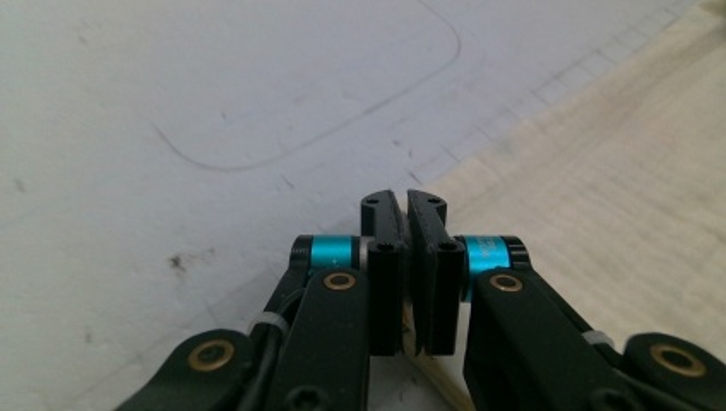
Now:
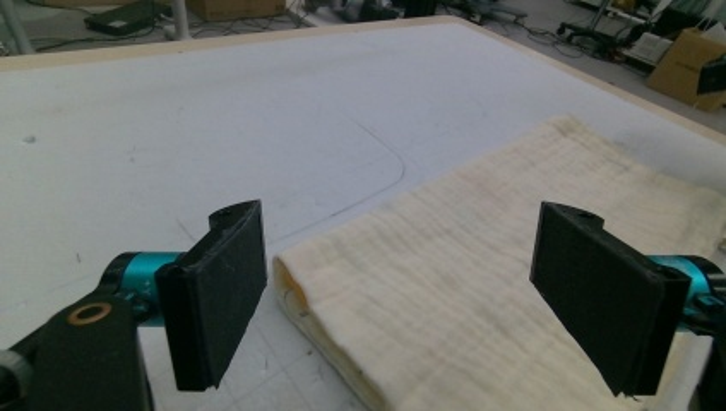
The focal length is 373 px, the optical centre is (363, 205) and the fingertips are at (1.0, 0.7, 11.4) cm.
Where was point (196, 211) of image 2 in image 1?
[178, 113]
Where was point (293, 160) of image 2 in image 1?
[308, 35]
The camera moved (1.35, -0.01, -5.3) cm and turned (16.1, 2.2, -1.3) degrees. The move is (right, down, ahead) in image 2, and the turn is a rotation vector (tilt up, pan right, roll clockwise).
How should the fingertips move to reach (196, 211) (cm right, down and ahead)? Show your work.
Same point in image 1: (178, 113)
Lens distortion: small
Corrected for the turn = (178, 113) rotated by (-16.1, -2.2, 1.3) degrees = (167, 215)
Disparity in x = 167 - 196 = -29 px
Pixels from centre = 167 - 363 = -196 px
Depth = (focal length * move right - pixels from centre * move ahead) / disparity = (373 * 1.35 - (-196) * (-5.3)) / (-29) = (503.55 - 1038.8) / (-29) = -535.25 / (-29) = 18.5 cm
Right of the camera = (x - centre x) * depth / focal length = (196 - 363) * 18.5 / 373 = -8.3 cm
Down from the camera = (y - centre y) * depth / focal length = (211 - 205) * 18.5 / 373 = 0.3 cm
From the fingertips = (right, down, depth) - fingertips = (-8.3, 0.3, 18.5) - (1.0, 0.7, 11.4) = (-9.3, -0.4, 7.1) cm
If I closed now, would that point be between the fingertips? no
